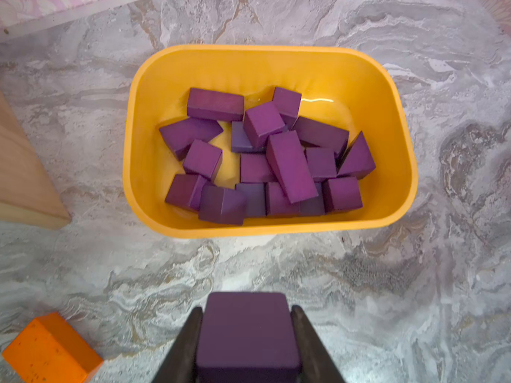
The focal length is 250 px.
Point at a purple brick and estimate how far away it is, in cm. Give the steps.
Pixel: (284, 153)
Opposite edges: (278, 134), (300, 201)
Size in the image = √((300 − 278)² + (201 − 134)²) = 71 px
Actual size ≈ 6.3 cm
Distance = focal length × actual size ÷ size in the image = 250 × 6.3 ÷ 71 = 22.2 cm
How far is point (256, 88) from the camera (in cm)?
28.5
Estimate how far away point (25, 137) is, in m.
0.255
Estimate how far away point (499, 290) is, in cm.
26.3
